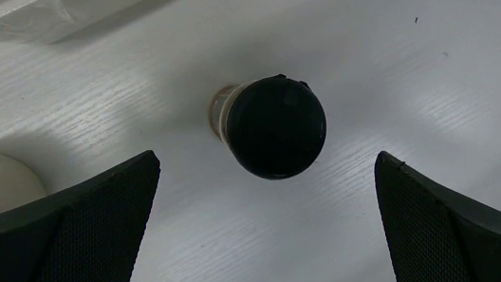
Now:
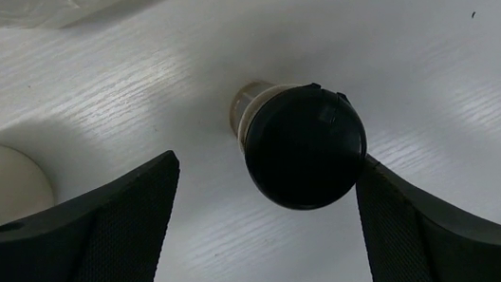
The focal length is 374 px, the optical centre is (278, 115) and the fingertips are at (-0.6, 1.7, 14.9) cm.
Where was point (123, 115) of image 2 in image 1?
[111, 121]
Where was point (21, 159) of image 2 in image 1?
[17, 165]
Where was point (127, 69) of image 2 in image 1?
[113, 79]
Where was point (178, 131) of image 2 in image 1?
[162, 133]
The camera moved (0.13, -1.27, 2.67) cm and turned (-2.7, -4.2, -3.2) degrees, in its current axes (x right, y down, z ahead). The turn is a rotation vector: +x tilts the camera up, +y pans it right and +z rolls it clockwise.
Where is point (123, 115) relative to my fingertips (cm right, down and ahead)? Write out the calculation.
In image 1: (111, 121)
Lens distortion: small
Without the rotation = (111, 121) rotated by (2.7, 4.2, 3.2) degrees = (143, 95)
Parallax in x = 143 - 123 = 20 px
Pixels from centre = 143 - 278 = -135 px
Depth = (focal length * move right - pixels from centre * move ahead) / parallax = (374 * 0.13 - (-135) * 2.67) / 20 = (48.62 - (-360.45)) / 20 = 409.07 / 20 = 20.5 cm
Right of the camera = (x - centre x) * depth / focal length = (123 - 278) * 20.5 / 374 = -8.5 cm
Down from the camera = (y - centre y) * depth / focal length = (115 - 115) * 20.5 / 374 = 0.0 cm
From the fingertips = (right, down, depth) - fingertips = (-8.5, 0.0, 20.5) - (-0.6, 1.7, 14.9) = (-7.9, -1.7, 5.6) cm
Between the fingers? no
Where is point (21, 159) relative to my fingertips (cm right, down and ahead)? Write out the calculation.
In image 1: (17, 165)
Lens distortion: small
Without the rotation = (17, 165) rotated by (2.7, 4.2, 3.2) degrees = (55, 132)
Parallax in x = 55 - 21 = 34 px
Pixels from centre = 55 - 278 = -223 px
Depth = (focal length * move right - pixels from centre * move ahead) / parallax = (374 * 0.13 - (-223) * 2.67) / 34 = (48.62 - (-595.41)) / 34 = 644.03 / 34 = 18.9 cm
Right of the camera: about -13.2 cm
Down from the camera: about 2.2 cm
From the fingertips = (right, down, depth) - fingertips = (-13.2, 2.2, 18.9) - (-0.6, 1.7, 14.9) = (-12.6, 0.5, 4.0) cm
Between the fingers? no
